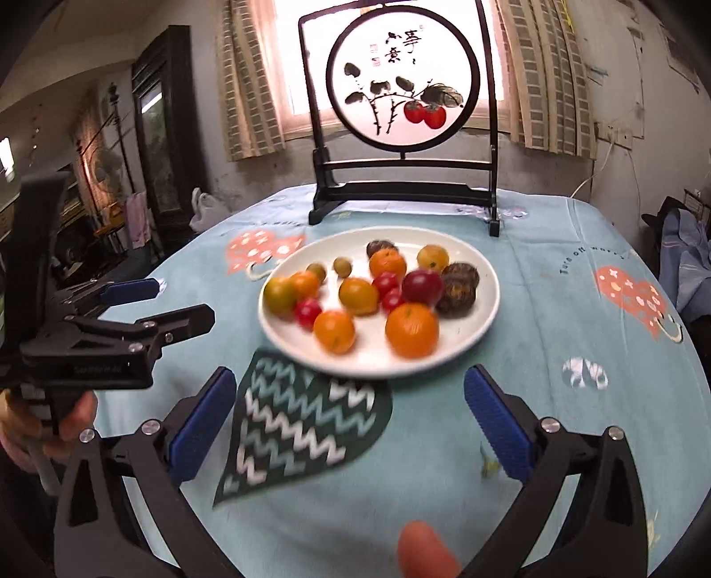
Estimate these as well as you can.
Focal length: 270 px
The distance from the camera to pixel column 227, row 471 is 6.3 inches.
Pixel column 438, row 76 lies at roughly 13.1 inches from the camera.
The distance between the lens and pixel column 552, row 292 is 10.2 inches.
The distance from the camera to pixel column 257, row 82 is 36.3 inches.
Pixel column 372, row 491 lies at roughly 5.7 inches from the camera.
In this image, the depth of pixel column 347, row 340 is roughly 9.0 inches.
